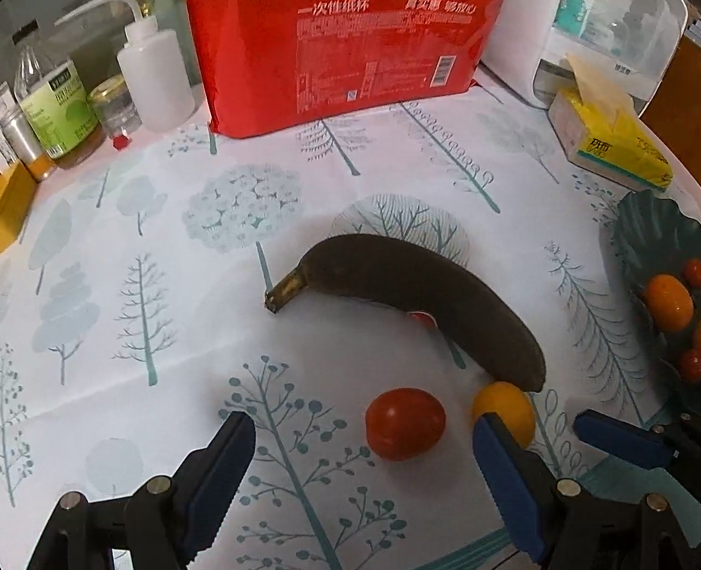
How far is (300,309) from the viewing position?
18.4 cm

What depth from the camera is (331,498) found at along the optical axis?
0.438 feet

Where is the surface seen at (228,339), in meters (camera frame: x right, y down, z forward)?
(-0.066, 0.028, 0.174)

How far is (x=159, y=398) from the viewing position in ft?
0.51

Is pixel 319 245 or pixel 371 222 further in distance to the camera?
pixel 371 222

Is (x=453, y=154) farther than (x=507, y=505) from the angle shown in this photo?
Yes

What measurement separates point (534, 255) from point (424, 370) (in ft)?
0.39

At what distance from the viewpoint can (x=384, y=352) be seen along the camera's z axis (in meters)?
0.17

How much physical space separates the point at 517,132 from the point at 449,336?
0.26 m

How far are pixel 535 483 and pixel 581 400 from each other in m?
0.13

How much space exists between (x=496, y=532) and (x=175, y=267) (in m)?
0.24

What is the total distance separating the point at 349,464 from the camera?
0.466 feet

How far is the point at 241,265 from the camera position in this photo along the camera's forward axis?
0.20 m

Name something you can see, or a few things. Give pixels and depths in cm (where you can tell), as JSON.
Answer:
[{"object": "dark green scalloped dish", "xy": [638, 231], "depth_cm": 21.6}, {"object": "red tomato", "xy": [405, 424], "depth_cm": 12.9}, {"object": "white appliance", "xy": [610, 27]}, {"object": "yellow tissue pack", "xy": [610, 137], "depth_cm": 23.3}, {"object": "dark overripe banana", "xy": [417, 300], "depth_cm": 16.3}, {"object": "small yellow-orange fruit", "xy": [508, 410]}]

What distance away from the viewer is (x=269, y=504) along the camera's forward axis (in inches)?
5.15

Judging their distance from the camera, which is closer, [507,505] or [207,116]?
[507,505]

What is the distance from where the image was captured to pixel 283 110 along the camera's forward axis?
0.25 meters

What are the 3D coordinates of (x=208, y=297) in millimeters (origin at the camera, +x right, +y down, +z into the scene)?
(-83, 6, 187)
